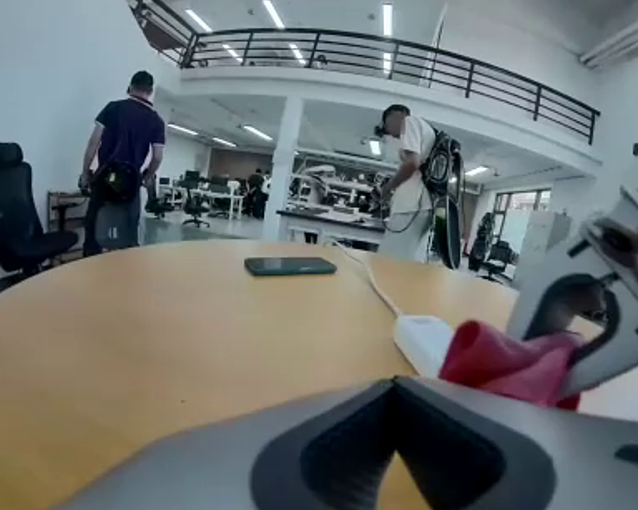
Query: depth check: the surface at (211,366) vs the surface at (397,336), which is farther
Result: I think the surface at (397,336).
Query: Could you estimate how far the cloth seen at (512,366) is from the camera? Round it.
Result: Around 0.11 m.
